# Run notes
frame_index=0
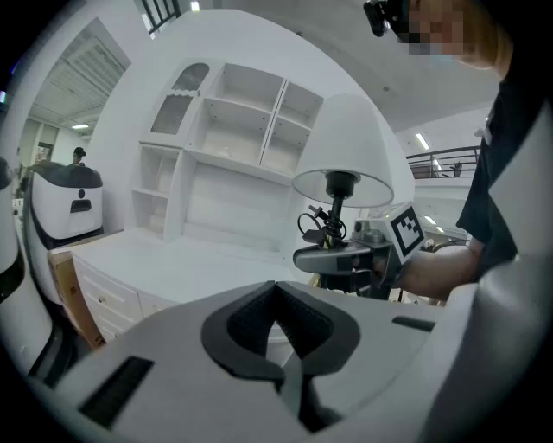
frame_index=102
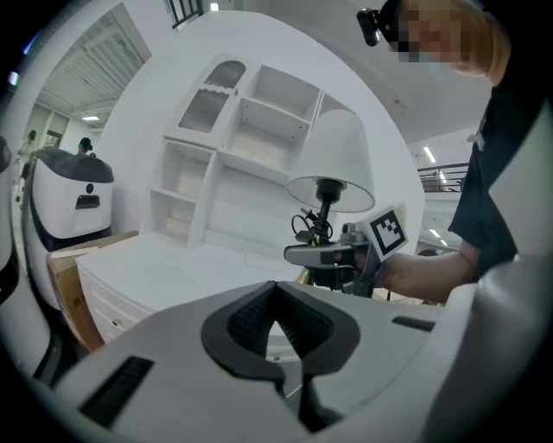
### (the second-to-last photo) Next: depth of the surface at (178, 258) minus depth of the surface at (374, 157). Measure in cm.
37.0 centimeters

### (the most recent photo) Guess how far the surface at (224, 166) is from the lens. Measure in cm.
75.4 centimeters

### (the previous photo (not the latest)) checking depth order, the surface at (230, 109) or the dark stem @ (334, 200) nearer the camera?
The dark stem @ (334, 200)

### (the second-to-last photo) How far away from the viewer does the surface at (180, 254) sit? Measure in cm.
53.9 centimeters

